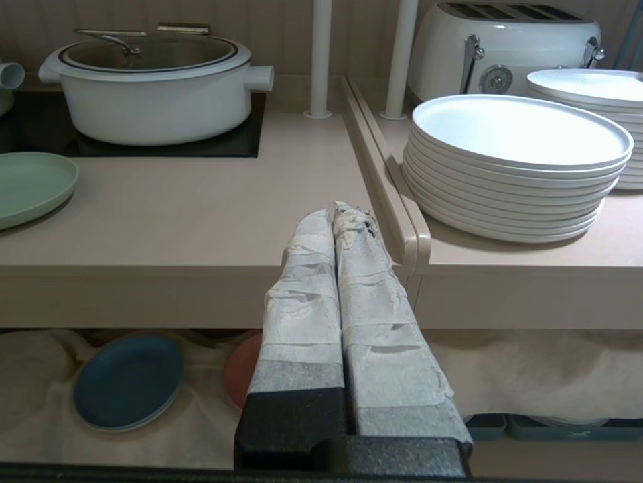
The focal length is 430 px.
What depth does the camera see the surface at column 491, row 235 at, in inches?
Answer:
18.4 inches.
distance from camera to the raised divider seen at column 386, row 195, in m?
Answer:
0.513 meters.
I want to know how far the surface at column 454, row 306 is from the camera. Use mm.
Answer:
478 millimeters.
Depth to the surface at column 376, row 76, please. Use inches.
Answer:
38.5 inches.
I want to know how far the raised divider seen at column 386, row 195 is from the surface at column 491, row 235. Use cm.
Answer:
12.4 centimeters.
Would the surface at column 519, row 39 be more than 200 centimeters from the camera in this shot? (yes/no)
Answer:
No.
